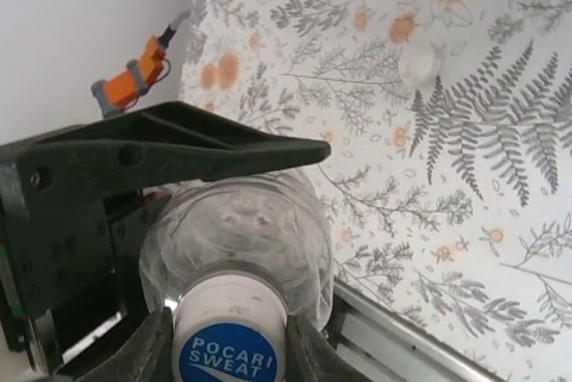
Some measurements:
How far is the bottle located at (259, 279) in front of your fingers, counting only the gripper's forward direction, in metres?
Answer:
Roughly 0.009 m.
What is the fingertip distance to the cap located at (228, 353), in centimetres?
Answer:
The cap located at (228, 353) is 3.8 cm away.
